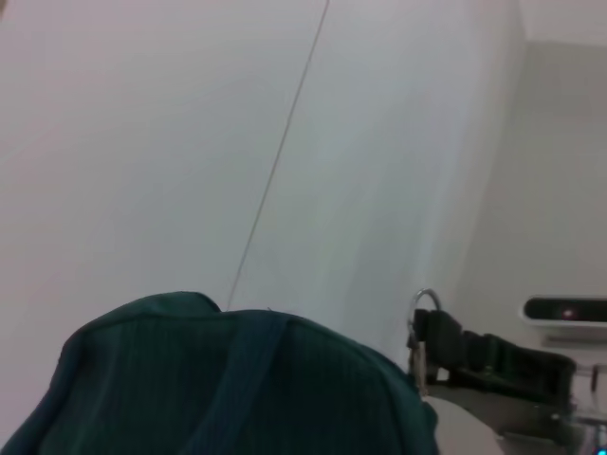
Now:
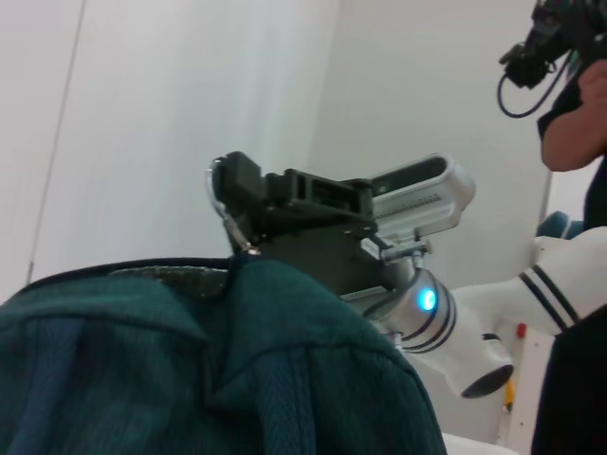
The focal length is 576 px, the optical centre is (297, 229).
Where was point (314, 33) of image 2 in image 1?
[480, 162]
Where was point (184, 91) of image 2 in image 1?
[357, 212]
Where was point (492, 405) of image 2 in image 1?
out of view
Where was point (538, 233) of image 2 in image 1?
out of view
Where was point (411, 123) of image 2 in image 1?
[579, 255]
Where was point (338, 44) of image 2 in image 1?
[503, 171]
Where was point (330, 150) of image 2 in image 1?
[488, 274]
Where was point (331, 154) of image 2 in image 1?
[489, 278]
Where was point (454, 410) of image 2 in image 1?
out of view
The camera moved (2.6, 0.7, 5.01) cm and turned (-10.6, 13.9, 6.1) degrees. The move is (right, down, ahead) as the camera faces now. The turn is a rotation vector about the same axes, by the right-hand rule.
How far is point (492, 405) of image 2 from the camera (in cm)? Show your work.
In image 1: out of view, so can't triangulate
Estimated depth ~ 145.8 cm
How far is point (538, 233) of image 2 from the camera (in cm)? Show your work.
In image 1: out of view, so can't triangulate
Estimated depth ~ 147.3 cm
